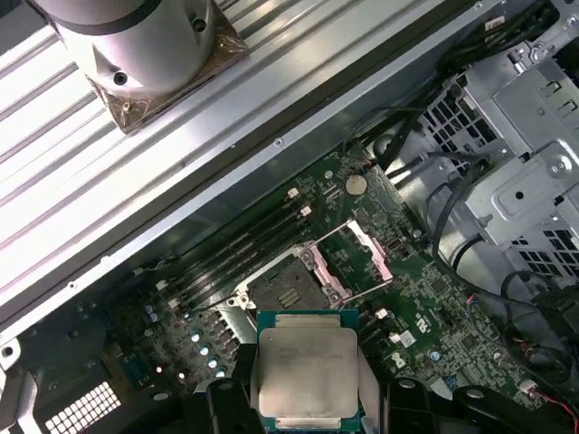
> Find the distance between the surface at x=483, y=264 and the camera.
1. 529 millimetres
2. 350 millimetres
2
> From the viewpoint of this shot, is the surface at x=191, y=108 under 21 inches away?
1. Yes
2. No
1
